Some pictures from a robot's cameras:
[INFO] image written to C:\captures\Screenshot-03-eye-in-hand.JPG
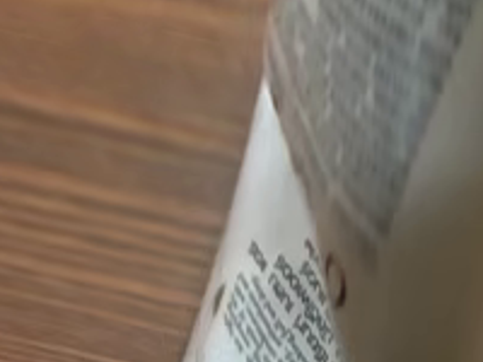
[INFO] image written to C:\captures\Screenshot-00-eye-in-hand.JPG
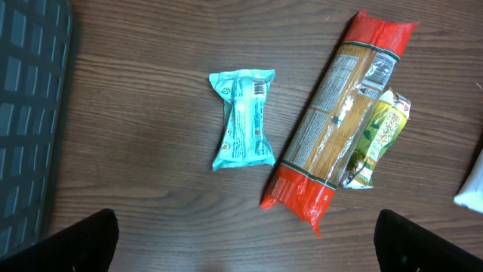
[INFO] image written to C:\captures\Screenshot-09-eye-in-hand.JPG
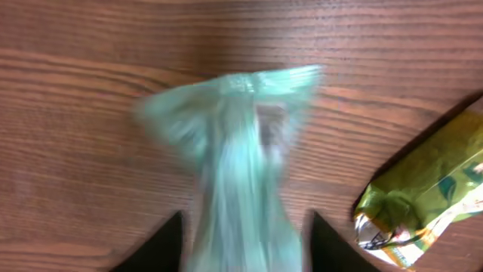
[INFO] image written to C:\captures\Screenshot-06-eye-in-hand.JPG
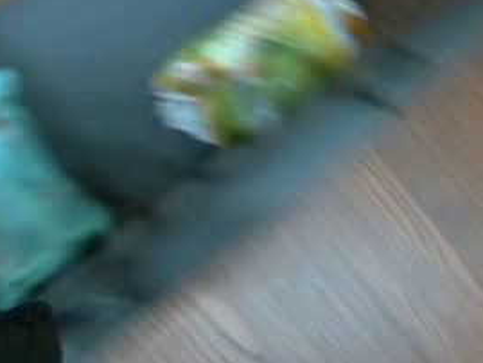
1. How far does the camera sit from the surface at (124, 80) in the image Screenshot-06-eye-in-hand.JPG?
41.5 cm.
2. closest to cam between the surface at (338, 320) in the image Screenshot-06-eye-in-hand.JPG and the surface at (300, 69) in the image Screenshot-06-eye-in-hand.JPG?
The surface at (300, 69) in the image Screenshot-06-eye-in-hand.JPG.
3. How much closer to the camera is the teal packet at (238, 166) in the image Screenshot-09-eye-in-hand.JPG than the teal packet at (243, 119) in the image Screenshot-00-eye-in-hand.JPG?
11.9 cm.
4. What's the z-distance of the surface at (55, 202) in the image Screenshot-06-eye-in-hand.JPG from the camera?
38.0 cm.
